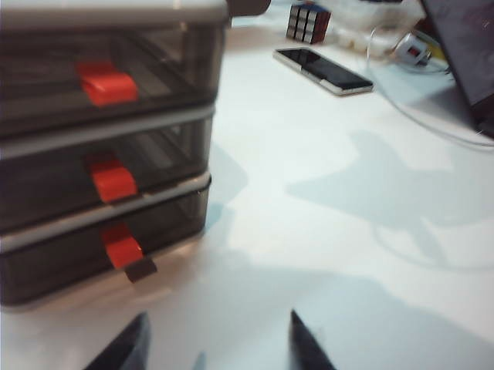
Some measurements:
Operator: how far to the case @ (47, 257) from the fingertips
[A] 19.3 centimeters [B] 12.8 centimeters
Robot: B
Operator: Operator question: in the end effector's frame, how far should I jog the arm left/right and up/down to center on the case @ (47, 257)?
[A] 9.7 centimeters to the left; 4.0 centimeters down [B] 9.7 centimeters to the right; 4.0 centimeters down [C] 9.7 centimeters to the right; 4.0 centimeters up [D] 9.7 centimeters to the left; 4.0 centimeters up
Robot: A
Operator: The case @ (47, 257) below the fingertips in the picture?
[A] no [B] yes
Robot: A
